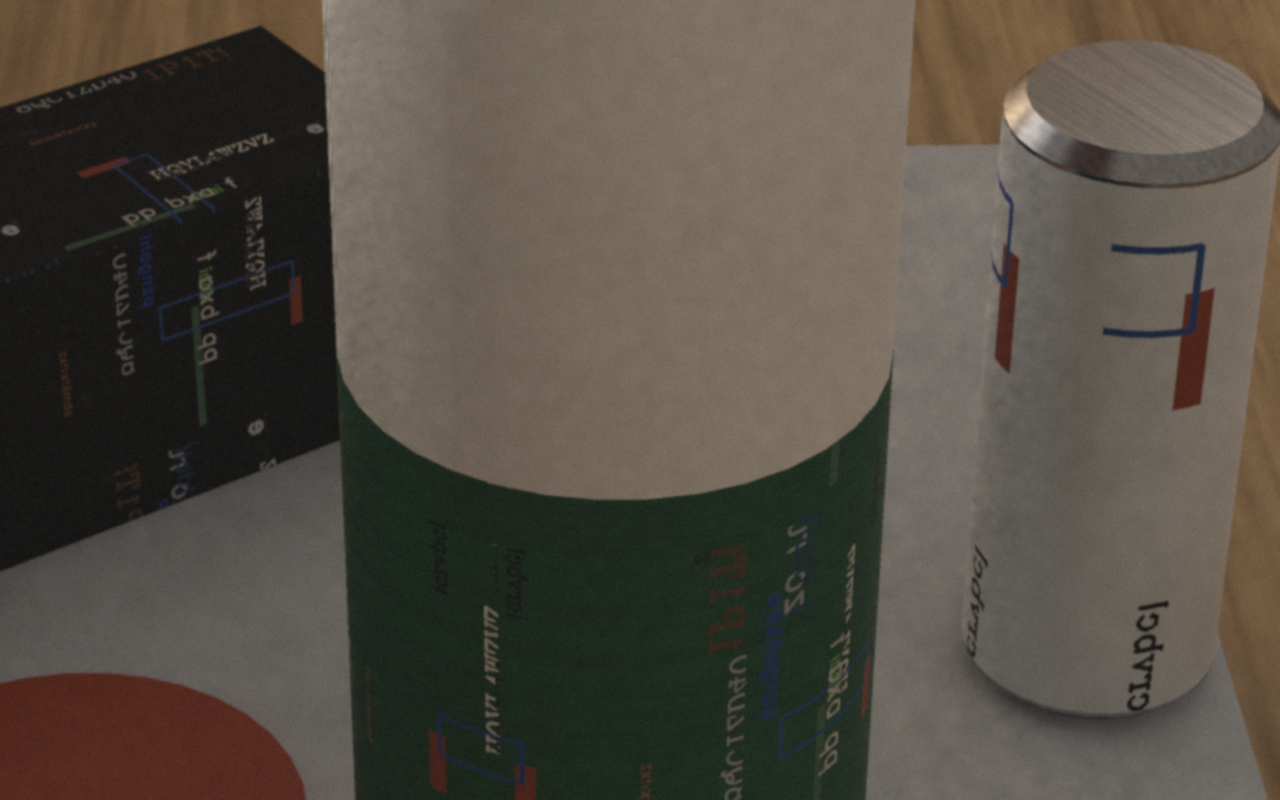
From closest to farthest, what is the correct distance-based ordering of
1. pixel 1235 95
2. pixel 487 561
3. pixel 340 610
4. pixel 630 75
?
pixel 630 75 < pixel 487 561 < pixel 1235 95 < pixel 340 610

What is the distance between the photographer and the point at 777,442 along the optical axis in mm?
526

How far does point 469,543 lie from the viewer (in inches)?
21.03

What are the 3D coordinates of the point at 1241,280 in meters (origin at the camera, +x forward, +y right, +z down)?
(0.673, 0.115, -0.023)

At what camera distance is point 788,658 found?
551mm

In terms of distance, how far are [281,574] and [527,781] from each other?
0.220 meters

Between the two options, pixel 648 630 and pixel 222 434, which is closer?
pixel 648 630

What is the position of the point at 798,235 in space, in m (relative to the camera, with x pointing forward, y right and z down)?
(0.507, 0.023, -0.024)

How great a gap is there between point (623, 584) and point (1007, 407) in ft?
0.598

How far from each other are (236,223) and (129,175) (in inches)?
1.05

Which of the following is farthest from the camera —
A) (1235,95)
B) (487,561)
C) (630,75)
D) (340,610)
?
(340,610)

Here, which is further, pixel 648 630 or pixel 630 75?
pixel 648 630

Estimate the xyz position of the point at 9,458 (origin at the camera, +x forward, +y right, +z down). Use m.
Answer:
(0.751, -0.134, 0.012)

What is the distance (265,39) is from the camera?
818 mm

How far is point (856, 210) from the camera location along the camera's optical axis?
1.691ft

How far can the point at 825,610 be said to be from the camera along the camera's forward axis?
0.553m

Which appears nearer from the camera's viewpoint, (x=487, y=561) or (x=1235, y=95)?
(x=487, y=561)

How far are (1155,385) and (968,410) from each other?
14.7 centimetres

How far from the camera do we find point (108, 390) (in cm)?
75.9

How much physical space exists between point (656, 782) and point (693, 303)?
8.8 cm

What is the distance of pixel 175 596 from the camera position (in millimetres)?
759

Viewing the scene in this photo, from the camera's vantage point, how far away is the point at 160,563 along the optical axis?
76.9cm

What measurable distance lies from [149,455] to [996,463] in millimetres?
192
